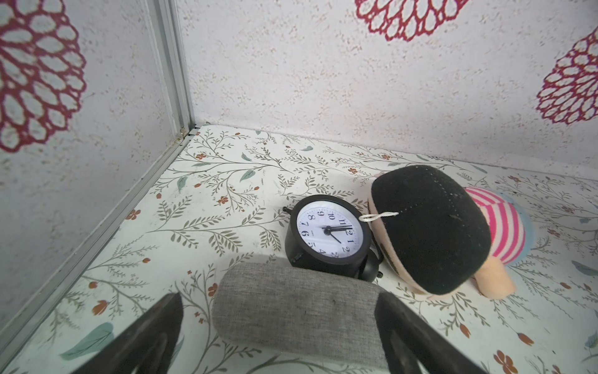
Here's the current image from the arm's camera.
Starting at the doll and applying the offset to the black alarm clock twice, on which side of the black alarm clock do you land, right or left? left
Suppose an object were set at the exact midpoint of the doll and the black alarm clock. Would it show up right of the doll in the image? no
